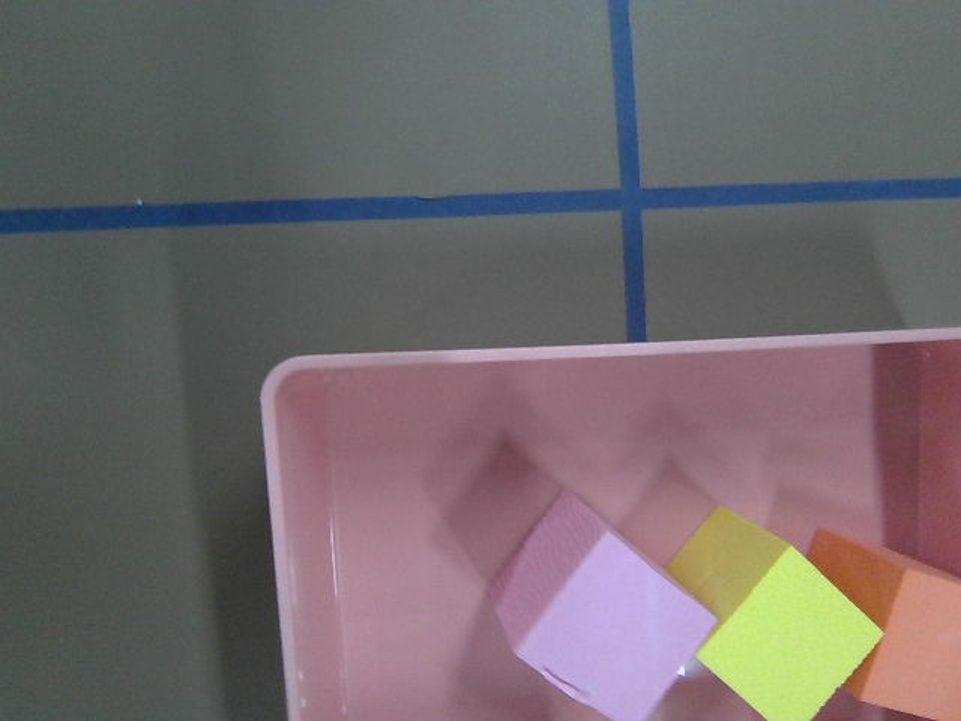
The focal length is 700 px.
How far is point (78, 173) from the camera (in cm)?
30.2
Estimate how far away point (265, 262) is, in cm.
31.5
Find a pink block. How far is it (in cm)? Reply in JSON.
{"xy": [608, 630], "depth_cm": 26.2}
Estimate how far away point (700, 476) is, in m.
0.33
